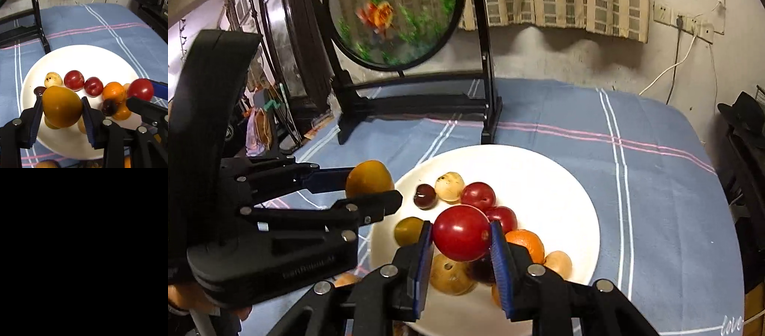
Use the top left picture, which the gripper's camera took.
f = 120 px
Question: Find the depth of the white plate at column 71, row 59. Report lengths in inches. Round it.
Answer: 11 in

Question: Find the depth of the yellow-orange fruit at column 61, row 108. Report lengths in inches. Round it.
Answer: 4 in

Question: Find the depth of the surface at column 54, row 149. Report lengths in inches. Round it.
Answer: 7 in

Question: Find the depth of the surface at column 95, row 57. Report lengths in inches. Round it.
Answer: 12 in

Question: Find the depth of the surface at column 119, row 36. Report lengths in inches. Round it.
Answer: 14 in

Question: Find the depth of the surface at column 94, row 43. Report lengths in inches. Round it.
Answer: 13 in

